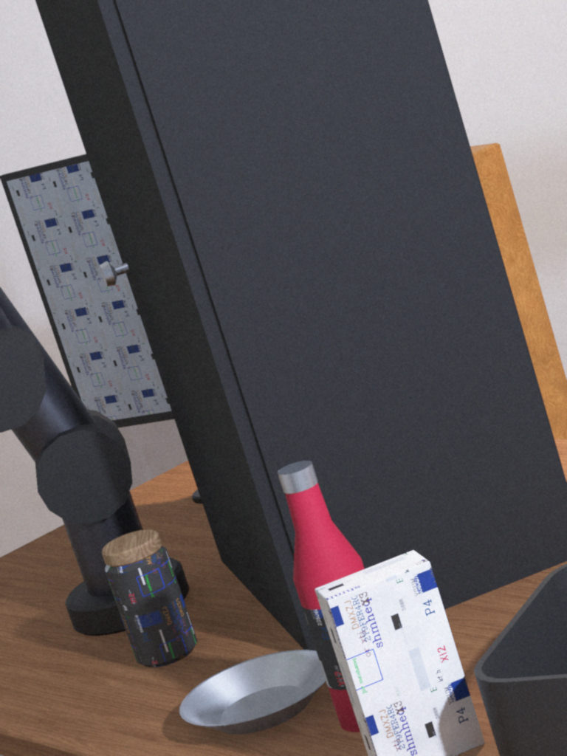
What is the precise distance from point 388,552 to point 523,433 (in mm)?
170

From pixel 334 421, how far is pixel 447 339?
13.1 cm

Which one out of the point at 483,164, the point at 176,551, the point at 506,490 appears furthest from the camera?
the point at 483,164

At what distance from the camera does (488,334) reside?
6.204 ft

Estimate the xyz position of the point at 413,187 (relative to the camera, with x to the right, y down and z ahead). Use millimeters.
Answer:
(119, -175, 1851)

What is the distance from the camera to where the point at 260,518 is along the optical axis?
74.64 inches

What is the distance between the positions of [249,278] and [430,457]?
0.245 metres

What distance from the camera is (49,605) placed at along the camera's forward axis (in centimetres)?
231.2

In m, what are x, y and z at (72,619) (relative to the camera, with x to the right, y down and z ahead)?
(-0.227, 0.260, 2.176)

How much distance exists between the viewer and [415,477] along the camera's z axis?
1894 millimetres

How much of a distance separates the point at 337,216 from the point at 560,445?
58.1 cm

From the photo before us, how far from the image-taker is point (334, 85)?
5.963 feet

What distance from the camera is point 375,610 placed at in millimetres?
1573

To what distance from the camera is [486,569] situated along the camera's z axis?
75.86 inches

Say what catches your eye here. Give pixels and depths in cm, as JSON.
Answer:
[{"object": "box", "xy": [400, 660], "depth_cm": 158.4}, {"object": "plate", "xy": [255, 692], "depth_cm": 185.5}]

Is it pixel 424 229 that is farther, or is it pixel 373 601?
pixel 424 229

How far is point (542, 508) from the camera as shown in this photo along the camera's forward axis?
193.2cm

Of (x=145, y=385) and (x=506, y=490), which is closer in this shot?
(x=506, y=490)
